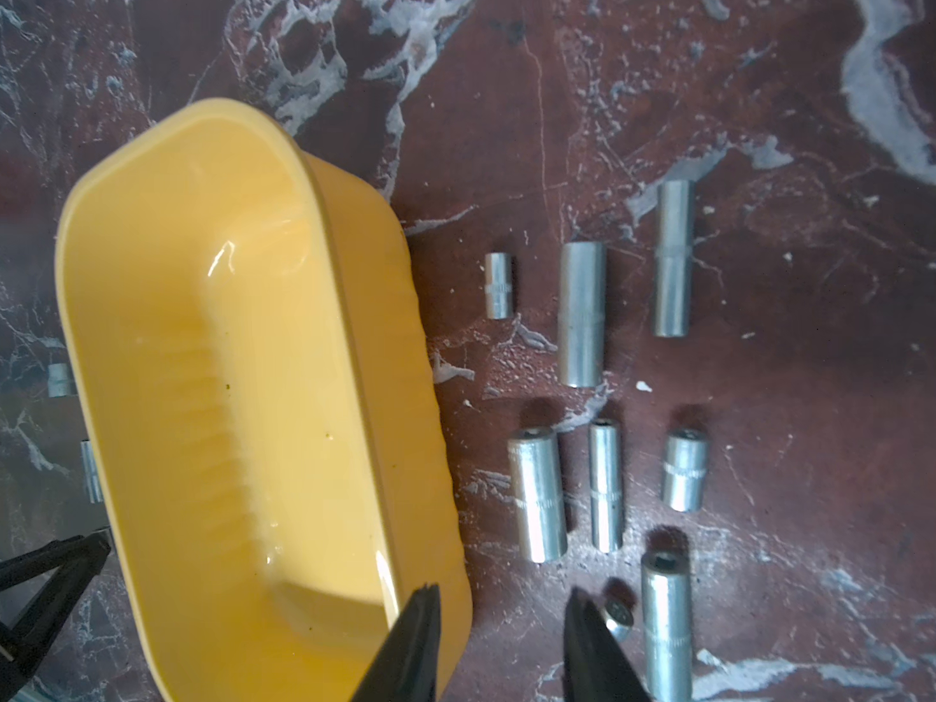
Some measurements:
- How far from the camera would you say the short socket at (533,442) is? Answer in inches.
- The depth is 6.5 in.
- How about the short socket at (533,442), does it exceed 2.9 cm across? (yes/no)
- no
